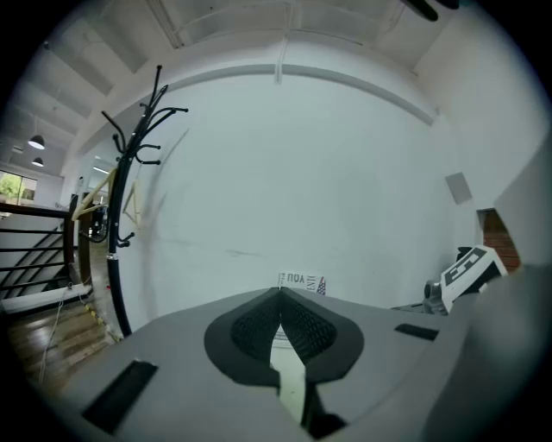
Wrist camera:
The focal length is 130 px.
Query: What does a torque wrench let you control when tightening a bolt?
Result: How much torque is applied
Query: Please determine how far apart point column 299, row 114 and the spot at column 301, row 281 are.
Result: 74.1 cm
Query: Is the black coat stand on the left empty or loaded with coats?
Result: Empty of coats
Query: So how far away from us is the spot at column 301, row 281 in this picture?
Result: 42.8 cm
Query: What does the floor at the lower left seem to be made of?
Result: Wood planks
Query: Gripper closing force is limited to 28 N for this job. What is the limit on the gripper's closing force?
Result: 28 N
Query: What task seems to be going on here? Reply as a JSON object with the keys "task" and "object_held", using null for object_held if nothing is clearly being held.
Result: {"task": "moving or positioning a gripper near a white wall", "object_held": null}
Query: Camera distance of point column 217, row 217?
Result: 49.1 cm
